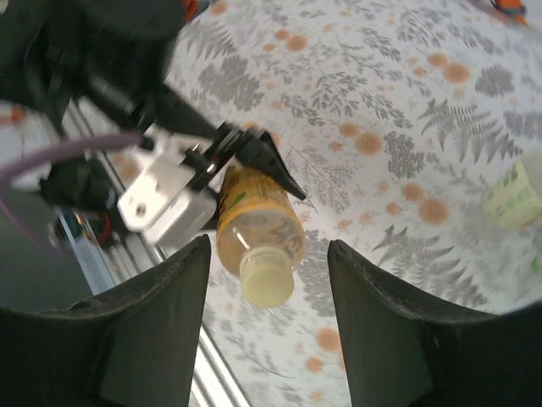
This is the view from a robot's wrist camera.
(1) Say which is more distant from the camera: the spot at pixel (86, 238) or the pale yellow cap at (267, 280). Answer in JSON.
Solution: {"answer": "spot at pixel (86, 238)"}
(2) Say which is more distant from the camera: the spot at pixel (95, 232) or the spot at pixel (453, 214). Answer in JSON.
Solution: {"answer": "spot at pixel (95, 232)"}
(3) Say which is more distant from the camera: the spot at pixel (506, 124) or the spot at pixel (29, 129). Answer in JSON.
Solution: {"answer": "spot at pixel (29, 129)"}
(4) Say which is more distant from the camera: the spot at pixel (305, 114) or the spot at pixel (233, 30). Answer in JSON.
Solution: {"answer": "spot at pixel (233, 30)"}
